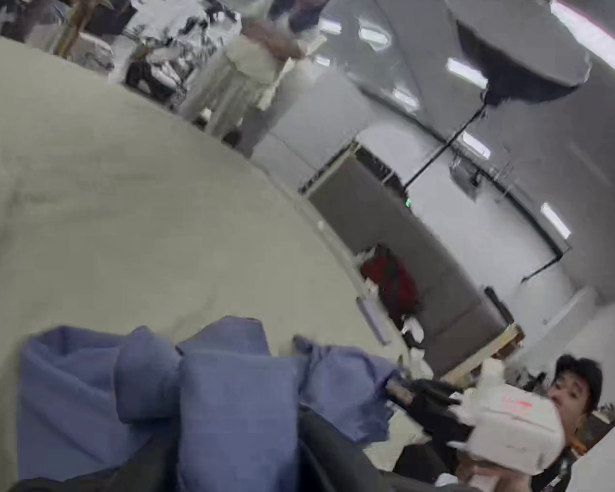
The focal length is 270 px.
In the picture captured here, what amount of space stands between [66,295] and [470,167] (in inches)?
313.51

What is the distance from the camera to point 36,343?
96 mm

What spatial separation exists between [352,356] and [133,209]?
315 millimetres

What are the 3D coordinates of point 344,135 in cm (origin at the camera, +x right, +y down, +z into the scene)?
(53.5, -148.4, 355.9)

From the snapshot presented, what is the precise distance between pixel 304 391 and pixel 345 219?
1172 mm

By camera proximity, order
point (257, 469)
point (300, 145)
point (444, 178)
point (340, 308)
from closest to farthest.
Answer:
1. point (257, 469)
2. point (340, 308)
3. point (300, 145)
4. point (444, 178)

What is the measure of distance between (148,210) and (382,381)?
0.365m

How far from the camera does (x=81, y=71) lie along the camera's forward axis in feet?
1.617

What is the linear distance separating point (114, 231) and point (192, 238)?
116mm

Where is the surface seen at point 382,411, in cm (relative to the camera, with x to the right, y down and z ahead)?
(10.2, 19.6, 29.0)

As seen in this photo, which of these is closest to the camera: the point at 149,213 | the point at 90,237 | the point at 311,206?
the point at 90,237

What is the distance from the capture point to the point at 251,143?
3.294m

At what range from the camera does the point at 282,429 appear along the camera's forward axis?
0.073 m

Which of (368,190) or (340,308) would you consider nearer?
(340,308)

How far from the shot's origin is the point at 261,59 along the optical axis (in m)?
1.272

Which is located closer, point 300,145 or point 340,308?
point 340,308

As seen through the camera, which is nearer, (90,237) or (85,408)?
(85,408)

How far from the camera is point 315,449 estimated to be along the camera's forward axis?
6.6cm

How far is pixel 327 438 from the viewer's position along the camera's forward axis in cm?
7.0

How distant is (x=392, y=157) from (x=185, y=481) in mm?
7843

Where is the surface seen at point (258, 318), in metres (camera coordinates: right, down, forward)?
(-0.059, 0.088, 0.323)

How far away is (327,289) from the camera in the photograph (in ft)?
2.069

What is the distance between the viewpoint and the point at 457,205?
20.682 feet
